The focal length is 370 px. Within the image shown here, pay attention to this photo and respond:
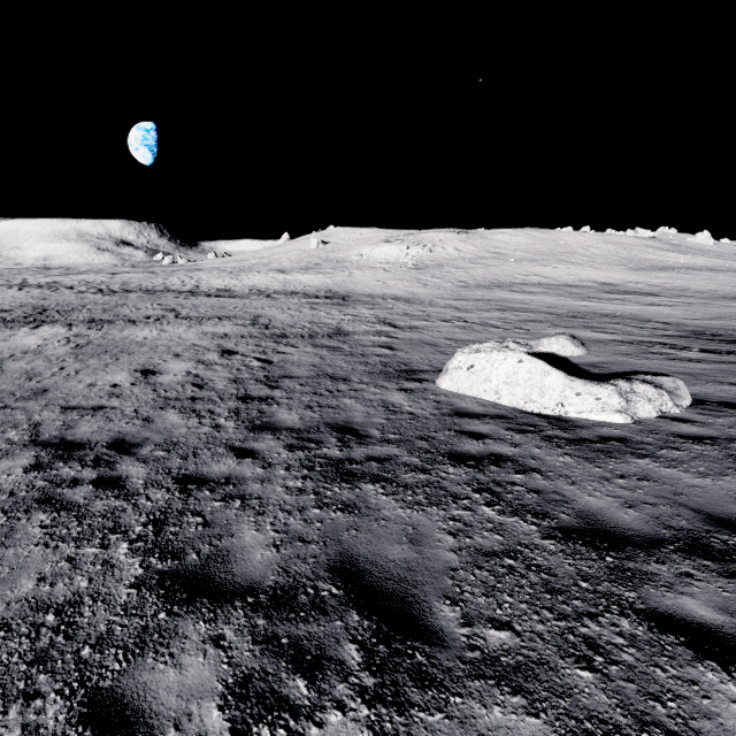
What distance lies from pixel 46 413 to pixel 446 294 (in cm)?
3018

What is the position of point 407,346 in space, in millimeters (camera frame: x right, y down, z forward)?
(1632, -875, 15133)

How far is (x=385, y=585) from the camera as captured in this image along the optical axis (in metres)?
3.34

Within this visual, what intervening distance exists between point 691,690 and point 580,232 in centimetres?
7917

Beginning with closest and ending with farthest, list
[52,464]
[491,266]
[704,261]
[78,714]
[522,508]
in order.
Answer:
[78,714], [522,508], [52,464], [491,266], [704,261]

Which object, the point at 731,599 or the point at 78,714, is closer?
the point at 78,714

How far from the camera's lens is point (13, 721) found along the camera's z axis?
236 centimetres

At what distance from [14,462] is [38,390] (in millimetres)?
5398

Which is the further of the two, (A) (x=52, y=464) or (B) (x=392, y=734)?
(A) (x=52, y=464)

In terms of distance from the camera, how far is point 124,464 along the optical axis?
599 cm

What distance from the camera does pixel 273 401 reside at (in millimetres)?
9055

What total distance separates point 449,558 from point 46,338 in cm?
2074

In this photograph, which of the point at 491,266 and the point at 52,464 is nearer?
the point at 52,464

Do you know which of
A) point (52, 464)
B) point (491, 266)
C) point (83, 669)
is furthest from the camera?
point (491, 266)

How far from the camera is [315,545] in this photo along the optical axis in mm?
3908

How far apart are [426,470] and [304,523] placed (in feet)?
6.64

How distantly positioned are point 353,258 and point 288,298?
95.4 feet

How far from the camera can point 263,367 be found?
12.4m

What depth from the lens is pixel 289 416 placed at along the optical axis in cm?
808

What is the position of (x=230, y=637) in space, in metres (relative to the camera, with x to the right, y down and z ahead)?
(-1.08, 2.12, 2.89)

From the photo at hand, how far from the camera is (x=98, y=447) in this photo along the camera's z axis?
21.9 ft

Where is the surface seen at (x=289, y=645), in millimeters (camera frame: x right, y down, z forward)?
(-600, 2117, 2805)

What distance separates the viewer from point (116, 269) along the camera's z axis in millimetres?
79312
